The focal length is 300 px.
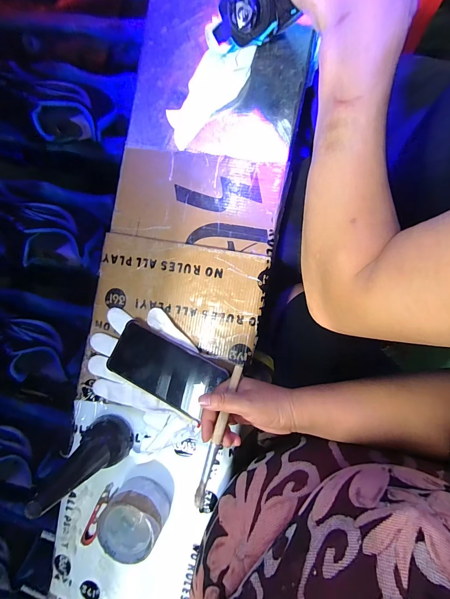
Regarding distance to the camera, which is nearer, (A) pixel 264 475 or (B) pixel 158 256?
(A) pixel 264 475

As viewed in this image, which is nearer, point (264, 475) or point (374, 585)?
point (374, 585)

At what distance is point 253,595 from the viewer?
0.229 metres

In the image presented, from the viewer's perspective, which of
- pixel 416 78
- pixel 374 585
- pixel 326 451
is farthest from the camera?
pixel 416 78

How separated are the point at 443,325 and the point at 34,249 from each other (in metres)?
0.534

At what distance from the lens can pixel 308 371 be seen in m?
0.529

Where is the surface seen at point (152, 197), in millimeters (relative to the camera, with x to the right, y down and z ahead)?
(-106, -148, 432)

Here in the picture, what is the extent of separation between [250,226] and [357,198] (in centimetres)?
19.0

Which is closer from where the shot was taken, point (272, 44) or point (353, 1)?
point (353, 1)

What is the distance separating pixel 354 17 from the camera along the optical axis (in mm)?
216

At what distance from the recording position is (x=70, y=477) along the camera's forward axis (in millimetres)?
355

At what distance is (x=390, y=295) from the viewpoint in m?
0.212

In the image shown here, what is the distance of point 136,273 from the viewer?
43.6cm

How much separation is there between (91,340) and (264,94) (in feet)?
1.400

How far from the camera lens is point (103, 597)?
1.525ft

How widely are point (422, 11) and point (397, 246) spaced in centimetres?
88.4

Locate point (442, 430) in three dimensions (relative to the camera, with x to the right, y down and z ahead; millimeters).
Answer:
(217, 130, 296)

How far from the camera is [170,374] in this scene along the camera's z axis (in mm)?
404

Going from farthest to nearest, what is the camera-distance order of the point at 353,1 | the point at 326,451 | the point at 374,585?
the point at 326,451
the point at 353,1
the point at 374,585

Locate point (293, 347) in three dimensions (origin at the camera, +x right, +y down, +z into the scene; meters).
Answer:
(0.124, 0.088, 0.539)

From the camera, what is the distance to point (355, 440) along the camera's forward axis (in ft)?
1.089

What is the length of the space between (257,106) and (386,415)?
16.51 inches

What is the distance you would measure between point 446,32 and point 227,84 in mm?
1068
